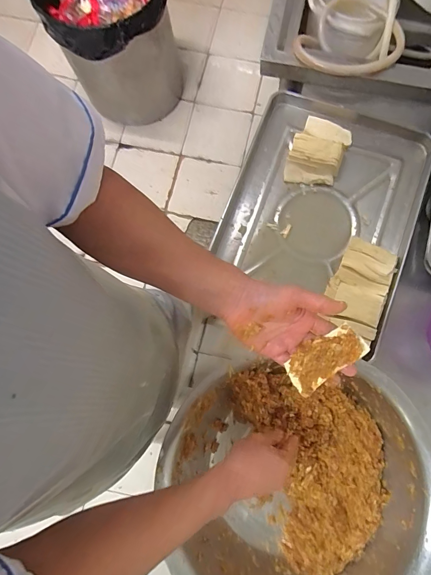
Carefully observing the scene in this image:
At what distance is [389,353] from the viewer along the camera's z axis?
28.91 inches

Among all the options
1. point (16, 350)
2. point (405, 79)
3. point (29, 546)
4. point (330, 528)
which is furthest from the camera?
point (405, 79)

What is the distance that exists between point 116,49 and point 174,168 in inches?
18.48

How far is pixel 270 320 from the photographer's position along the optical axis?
43.6 cm

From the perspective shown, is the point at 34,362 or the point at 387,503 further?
the point at 387,503

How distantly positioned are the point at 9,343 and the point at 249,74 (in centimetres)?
173.1

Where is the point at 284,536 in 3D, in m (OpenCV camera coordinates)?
(0.140, 0.496, 0.661)

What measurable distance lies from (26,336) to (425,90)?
3.225 feet

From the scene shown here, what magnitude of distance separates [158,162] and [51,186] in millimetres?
1340

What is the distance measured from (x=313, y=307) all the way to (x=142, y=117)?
1.544 m

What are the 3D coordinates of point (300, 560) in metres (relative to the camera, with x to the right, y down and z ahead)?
(0.164, 0.521, 0.627)

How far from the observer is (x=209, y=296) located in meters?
0.455

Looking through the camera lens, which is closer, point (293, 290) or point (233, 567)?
point (293, 290)

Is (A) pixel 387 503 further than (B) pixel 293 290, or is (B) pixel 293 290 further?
(A) pixel 387 503

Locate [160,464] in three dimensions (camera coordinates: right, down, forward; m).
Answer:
(-0.087, 0.293, 0.577)

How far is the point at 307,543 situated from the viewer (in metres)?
0.622

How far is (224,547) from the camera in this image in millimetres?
628

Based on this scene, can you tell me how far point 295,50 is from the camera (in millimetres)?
861

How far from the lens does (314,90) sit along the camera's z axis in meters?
0.903

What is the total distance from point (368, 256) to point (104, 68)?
4.188 ft

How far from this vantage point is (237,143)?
167.2cm

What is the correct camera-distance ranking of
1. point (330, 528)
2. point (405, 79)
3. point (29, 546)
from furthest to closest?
point (405, 79)
point (330, 528)
point (29, 546)

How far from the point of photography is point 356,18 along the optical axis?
912 mm
